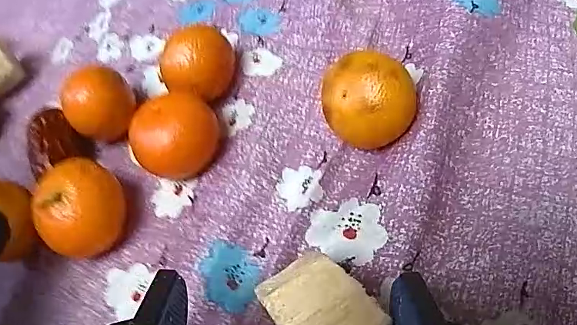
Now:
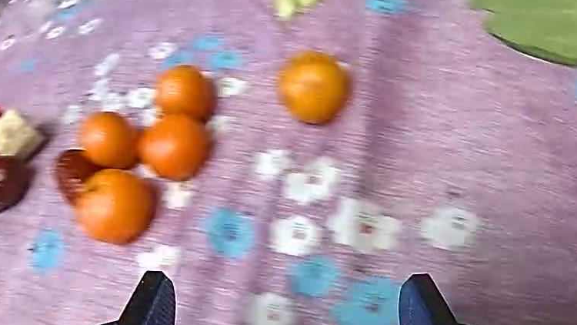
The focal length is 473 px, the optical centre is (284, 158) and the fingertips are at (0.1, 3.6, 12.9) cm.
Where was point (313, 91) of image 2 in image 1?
[369, 113]
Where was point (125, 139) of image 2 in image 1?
[115, 107]
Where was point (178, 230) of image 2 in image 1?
[163, 251]
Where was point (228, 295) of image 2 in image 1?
out of view
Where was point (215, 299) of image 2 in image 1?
out of view
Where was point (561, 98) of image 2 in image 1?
out of view
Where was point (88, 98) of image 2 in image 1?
[85, 34]
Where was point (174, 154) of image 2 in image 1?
[171, 149]
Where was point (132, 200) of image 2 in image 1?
[105, 205]
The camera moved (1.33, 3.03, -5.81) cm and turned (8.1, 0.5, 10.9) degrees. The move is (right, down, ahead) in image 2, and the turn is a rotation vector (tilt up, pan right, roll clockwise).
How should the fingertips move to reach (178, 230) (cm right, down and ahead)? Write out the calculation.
Same point in image 1: (163, 251)
Lens distortion: small
Corrected for the turn = (163, 251) rotated by (-8.1, -0.5, -10.9) degrees = (181, 346)
Parallax in y = 346 − 230 = 116 px
Pixels from centre = 346 − 158 = 188 px
Depth = (focal length × move down − pixels from centre × move ahead) ÷ parallax = (473 × 3.03 − 188 × (-5.81)) ÷ 116 = (1433.19 − (-1092.28)) ÷ 116 = 2525.47 ÷ 116 = 21.8 cm
Right of the camera ≈ -5.0 cm
Down from the camera ≈ 3.4 cm
Offset = (right, down, depth) − fingertips = (-5.0, 3.4, 21.8) − (0.1, 3.6, 12.9) = (-5.1, -0.2, 8.9) cm
If I closed now, would that point be between the fingertips? no
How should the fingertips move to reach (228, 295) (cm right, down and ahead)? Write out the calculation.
Same point in image 1: out of view, so can't triangulate
Depth by eye ≈ 18.6 cm
Right of the camera ≈ -2.3 cm
Down from the camera ≈ 5.6 cm
Offset = (right, down, depth) − fingertips = (-2.3, 5.6, 18.6) − (0.1, 3.6, 12.9) = (-2.4, 2.0, 5.7) cm
If I closed now, would that point be between the fingertips? no
